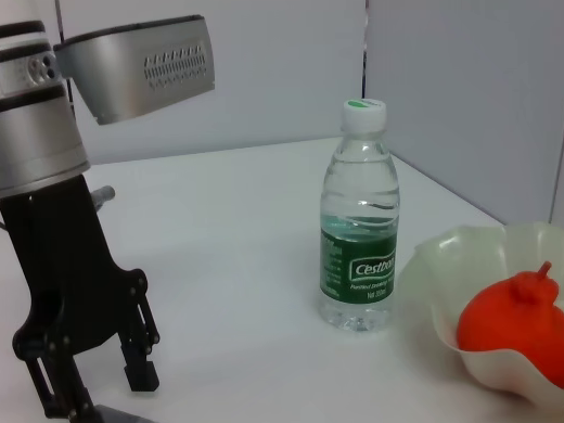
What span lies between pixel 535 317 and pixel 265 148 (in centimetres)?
54.8

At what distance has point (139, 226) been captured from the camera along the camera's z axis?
27.17 inches

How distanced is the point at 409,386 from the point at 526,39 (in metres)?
0.359

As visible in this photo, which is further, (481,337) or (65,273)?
(481,337)

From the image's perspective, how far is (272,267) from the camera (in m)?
0.609

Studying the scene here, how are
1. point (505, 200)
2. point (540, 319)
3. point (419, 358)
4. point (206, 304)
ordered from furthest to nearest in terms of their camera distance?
point (505, 200), point (206, 304), point (419, 358), point (540, 319)

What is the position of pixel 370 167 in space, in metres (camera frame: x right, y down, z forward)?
(0.063, -0.032, 0.468)

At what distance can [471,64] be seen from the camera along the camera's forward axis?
706mm

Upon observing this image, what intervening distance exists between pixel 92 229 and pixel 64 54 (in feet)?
0.315

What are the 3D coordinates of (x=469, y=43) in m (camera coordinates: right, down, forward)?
(0.202, -0.181, 0.702)

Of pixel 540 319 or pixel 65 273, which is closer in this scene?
pixel 65 273

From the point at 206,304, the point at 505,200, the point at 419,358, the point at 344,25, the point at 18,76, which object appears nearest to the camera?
the point at 18,76

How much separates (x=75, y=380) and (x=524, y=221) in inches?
18.49

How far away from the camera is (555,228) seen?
21.70 inches

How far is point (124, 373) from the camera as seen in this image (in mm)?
471

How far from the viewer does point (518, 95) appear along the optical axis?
0.642 meters

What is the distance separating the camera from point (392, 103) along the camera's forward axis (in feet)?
2.886

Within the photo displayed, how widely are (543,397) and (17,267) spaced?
0.456 meters

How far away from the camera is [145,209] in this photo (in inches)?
28.65

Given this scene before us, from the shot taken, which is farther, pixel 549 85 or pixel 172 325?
pixel 549 85

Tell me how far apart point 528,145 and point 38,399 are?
0.486 metres

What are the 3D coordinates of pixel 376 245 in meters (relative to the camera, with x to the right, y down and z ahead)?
(0.070, 0.025, 0.481)

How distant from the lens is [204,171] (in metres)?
0.836
